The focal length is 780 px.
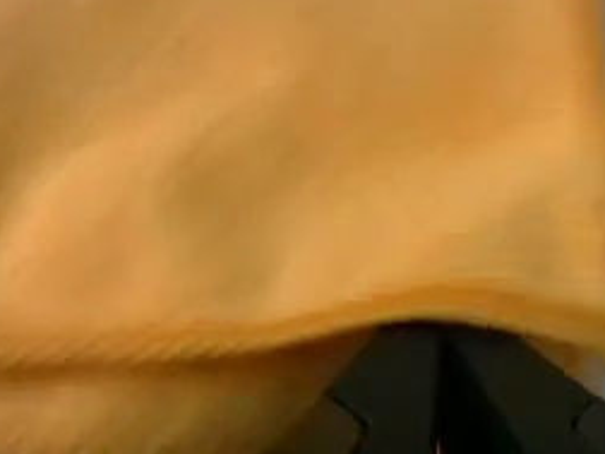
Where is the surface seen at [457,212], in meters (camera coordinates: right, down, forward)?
(0.024, -0.002, 0.120)

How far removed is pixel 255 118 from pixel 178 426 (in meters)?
0.052

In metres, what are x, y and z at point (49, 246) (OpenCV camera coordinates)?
(-0.038, 0.003, 0.121)

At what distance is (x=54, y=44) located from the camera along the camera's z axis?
13.8 cm

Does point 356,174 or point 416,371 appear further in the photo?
point 356,174

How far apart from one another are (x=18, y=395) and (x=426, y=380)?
64mm

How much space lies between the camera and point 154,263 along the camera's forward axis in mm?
119

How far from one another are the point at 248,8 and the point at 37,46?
38 millimetres

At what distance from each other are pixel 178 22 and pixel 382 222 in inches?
2.15

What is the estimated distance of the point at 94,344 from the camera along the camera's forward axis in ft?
0.371

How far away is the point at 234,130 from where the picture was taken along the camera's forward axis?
0.431 feet

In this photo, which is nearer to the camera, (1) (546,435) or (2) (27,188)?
(1) (546,435)

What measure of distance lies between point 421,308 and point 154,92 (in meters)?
0.064

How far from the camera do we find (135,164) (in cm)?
12.8

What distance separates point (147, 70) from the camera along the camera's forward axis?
138 mm

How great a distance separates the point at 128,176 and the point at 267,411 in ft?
0.142

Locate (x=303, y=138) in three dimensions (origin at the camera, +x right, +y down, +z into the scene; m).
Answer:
(0.000, -0.015, 0.131)

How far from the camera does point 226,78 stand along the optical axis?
137 mm

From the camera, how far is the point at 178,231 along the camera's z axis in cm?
12.2

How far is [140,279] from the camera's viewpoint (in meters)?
0.118

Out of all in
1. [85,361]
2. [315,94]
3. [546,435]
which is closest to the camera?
[546,435]

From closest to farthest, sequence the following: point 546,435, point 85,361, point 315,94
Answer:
point 546,435 < point 85,361 < point 315,94

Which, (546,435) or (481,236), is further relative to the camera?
(481,236)
